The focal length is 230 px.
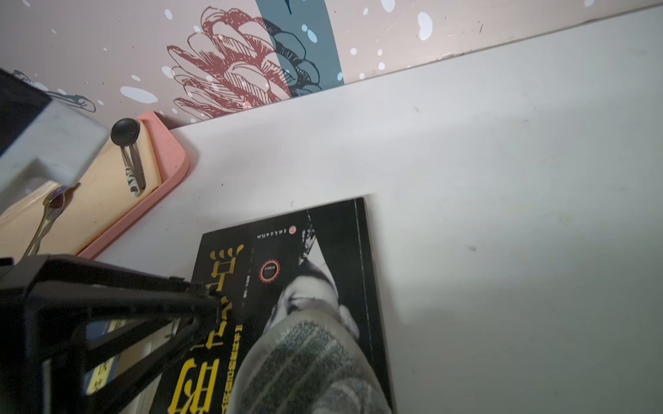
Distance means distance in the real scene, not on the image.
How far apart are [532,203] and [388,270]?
9.9 cm

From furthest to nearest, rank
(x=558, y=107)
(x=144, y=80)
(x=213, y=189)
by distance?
(x=144, y=80), (x=213, y=189), (x=558, y=107)

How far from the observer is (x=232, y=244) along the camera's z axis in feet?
0.625

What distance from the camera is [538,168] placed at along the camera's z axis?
0.157m

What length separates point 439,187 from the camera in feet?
0.562

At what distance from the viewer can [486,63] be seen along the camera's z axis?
23.4 centimetres

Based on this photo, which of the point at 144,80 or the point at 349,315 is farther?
the point at 144,80

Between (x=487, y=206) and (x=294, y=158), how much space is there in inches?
6.77

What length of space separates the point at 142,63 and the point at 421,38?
34.8 centimetres

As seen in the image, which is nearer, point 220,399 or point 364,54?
point 220,399

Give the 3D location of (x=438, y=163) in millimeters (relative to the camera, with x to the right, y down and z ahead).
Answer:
(87, -32, 182)

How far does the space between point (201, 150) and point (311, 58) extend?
0.575 ft

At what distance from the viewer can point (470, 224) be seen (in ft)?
0.497

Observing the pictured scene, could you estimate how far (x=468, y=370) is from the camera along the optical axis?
11.9 cm

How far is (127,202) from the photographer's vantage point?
0.272 meters

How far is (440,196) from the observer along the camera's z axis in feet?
0.548

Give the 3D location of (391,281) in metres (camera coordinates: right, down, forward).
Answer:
(0.041, 0.045, 0.150)
